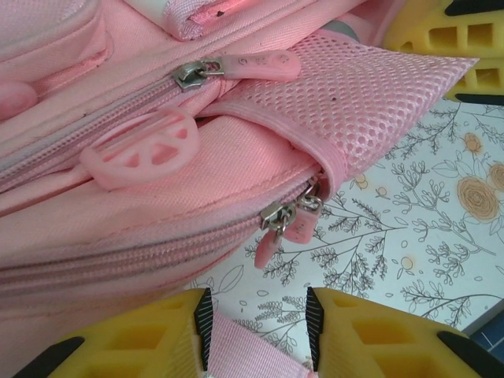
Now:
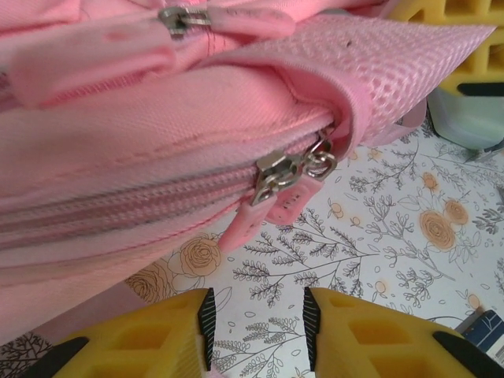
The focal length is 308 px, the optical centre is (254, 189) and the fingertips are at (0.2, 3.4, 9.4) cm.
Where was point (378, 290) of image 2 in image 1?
[404, 266]
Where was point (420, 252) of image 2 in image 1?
[455, 224]
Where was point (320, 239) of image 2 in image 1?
[340, 213]
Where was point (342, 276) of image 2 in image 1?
[364, 252]
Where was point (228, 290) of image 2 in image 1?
[240, 268]
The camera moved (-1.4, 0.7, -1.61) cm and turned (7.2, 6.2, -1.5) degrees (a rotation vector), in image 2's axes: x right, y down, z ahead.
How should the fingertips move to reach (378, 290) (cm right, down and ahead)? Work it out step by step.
Same point in image 1: (404, 266)
Lens distortion: small
Corrected for the turn = (404, 266) rotated by (-7.2, -6.2, 1.5) degrees = (367, 308)
Disparity in y = 308 - 290 = 18 px
Pixels from centre = 308 - 189 = 119 px
Depth = (focal length * move down - pixels from centre * move ahead) / disparity = (308 * 0.7 - 119 * (-1.61)) / 18 = (215.6 - (-191.59)) / 18 = 407.19 / 18 = 22.6 cm
Right of the camera = (x - centre x) * depth / focal length = (378 - 254) * 22.6 / 308 = 9.1 cm
Down from the camera = (y - centre y) * depth / focal length = (290 - 189) * 22.6 / 308 = 7.4 cm
Offset = (right, down, depth) - fingertips = (9.1, 7.4, 22.6) - (0.2, 3.4, 9.4) = (8.9, 4.0, 13.2) cm
Between the fingers? no
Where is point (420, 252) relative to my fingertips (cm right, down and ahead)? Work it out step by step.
Same point in image 1: (455, 224)
Lens distortion: small
Corrected for the turn = (455, 224) rotated by (-7.2, -6.2, 1.5) degrees = (413, 265)
Disparity in y = 265 - 252 = 13 px
Pixels from centre = 265 - 189 = 76 px
Depth = (focal length * move down - pixels from centre * move ahead) / disparity = (308 * 0.7 - 76 * (-1.61)) / 13 = (215.6 - (-122.36)) / 13 = 337.96 / 13 = 26.0 cm
Right of the camera = (x - centre x) * depth / focal length = (420 - 254) * 26.0 / 308 = 14.0 cm
Down from the camera = (y - centre y) * depth / focal length = (252 - 189) * 26.0 / 308 = 5.3 cm
Offset = (right, down, depth) - fingertips = (14.0, 5.3, 26.0) - (0.2, 3.4, 9.4) = (13.8, 1.9, 16.6) cm
Between the fingers? no
